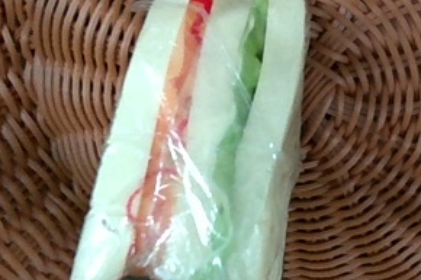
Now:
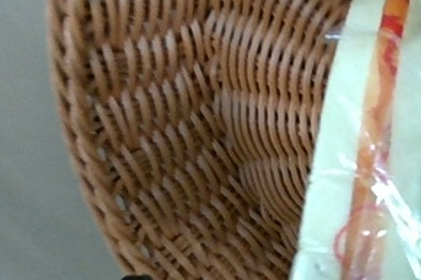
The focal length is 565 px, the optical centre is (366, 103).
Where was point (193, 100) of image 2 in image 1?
[0, 67]
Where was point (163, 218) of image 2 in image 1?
out of view
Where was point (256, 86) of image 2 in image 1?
[71, 55]
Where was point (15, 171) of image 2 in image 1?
out of view
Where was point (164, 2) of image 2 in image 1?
out of view
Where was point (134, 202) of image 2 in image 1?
out of view
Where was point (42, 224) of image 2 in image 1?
out of view
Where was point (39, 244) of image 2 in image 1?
out of view
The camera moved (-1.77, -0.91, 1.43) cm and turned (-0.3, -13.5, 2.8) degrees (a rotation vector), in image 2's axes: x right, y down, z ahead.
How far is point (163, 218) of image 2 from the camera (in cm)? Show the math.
In image 1: out of view, so can't triangulate
Estimated depth ≈ 22.6 cm
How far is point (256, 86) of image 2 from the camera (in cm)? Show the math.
In image 1: (71, 55)
Lens distortion: small
Corrected for the turn = (71, 55) rotated by (0.3, 13.5, -2.8) degrees = (222, 66)
Parallax in x = 222 - 256 = -34 px
Pixels from centre = 222 - 366 = -144 px
Depth = (focal length × move right - pixels from centre × move ahead) / parallax = (565 × (-1.77) - (-144) × 1.43) / (-34) = (-1000.05 - (-205.92)) / (-34) = -794.13 / (-34) = 23.4 cm
